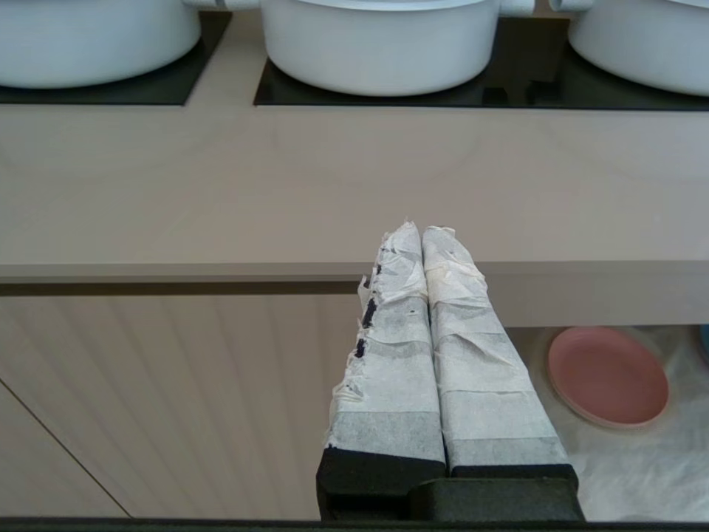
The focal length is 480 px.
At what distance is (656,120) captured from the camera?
0.572 meters

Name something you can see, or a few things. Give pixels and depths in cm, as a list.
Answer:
- pink plate (607, 375): 78.9 cm
- counter (202, 185): 47.5 cm

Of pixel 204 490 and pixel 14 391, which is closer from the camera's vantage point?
pixel 14 391

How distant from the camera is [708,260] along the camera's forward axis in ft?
1.315

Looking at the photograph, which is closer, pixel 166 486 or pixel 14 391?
pixel 14 391

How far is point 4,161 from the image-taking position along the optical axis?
508 millimetres

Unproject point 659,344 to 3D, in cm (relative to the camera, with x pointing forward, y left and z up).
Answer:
(82.5, -54.6, -14.0)

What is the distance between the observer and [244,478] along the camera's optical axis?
678 millimetres

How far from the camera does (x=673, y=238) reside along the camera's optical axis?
1.378ft

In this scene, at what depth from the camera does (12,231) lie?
0.429 m

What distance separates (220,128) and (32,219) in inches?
8.30

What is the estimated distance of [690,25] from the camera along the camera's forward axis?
0.555 m

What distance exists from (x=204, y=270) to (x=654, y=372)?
74.5 cm

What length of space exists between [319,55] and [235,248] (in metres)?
0.299

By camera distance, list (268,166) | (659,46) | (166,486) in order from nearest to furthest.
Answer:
(268,166) < (659,46) < (166,486)

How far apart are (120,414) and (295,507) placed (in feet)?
1.118

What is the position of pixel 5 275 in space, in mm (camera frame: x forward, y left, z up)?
(409, 286, -8)

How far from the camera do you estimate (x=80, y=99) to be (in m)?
0.604
